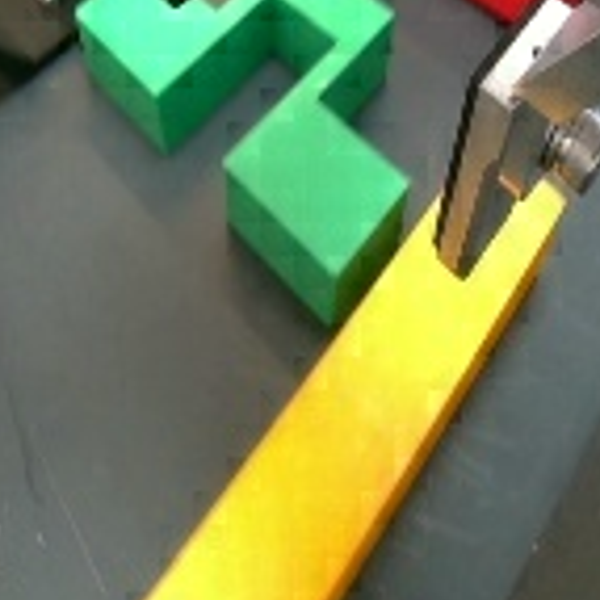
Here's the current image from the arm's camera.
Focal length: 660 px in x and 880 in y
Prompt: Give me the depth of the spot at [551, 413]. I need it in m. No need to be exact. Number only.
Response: 0.25

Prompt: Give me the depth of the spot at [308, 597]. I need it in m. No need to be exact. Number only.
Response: 0.19

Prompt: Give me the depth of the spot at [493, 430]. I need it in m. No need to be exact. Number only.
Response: 0.25

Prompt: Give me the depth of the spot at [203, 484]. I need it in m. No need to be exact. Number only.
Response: 0.24

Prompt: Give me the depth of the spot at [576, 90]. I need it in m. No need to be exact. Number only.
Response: 0.10

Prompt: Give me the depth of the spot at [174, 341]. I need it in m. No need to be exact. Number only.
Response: 0.26

